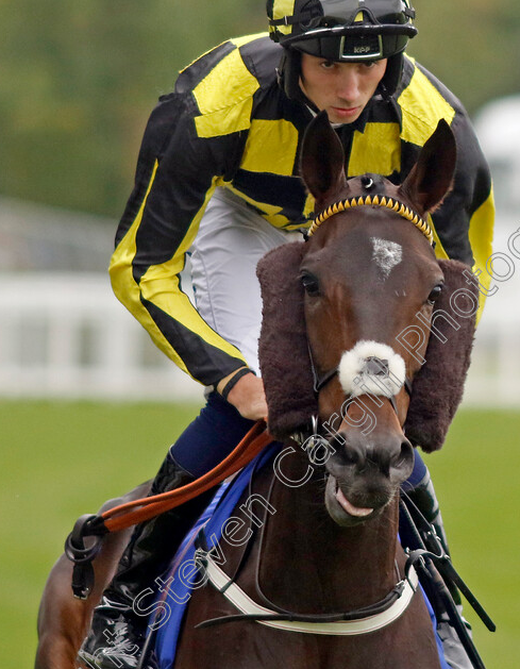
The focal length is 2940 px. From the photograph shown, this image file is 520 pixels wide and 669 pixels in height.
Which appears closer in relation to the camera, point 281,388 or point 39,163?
point 281,388

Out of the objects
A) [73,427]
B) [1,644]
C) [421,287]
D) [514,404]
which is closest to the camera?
[421,287]

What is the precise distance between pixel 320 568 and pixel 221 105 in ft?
4.85

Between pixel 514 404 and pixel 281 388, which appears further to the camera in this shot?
pixel 514 404

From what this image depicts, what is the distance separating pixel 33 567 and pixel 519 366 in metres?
19.7

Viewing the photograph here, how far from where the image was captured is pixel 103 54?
241 feet

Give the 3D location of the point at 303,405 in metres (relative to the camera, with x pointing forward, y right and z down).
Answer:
(6.85, 0.10, 0.17)

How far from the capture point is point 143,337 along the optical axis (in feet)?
127

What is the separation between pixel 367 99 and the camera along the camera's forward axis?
26.2ft

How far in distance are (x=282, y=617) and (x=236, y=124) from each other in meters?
1.53

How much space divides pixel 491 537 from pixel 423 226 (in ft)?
54.7

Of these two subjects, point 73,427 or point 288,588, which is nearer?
point 288,588

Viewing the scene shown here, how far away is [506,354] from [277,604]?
32.8m

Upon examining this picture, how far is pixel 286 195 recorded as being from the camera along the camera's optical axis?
28.1 ft

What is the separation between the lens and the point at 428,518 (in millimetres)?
8483

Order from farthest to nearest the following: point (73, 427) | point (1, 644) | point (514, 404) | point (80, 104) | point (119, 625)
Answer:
point (80, 104) > point (514, 404) > point (73, 427) > point (1, 644) > point (119, 625)

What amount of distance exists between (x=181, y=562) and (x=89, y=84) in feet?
217

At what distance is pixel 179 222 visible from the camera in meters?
8.18

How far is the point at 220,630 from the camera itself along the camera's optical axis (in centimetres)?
747

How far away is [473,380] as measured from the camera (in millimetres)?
40155

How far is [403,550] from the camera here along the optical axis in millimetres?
8062

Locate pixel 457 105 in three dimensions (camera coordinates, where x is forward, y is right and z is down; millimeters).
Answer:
(8587, 579, -669)

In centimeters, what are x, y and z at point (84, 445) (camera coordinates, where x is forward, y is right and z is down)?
(3073, -184, 116)
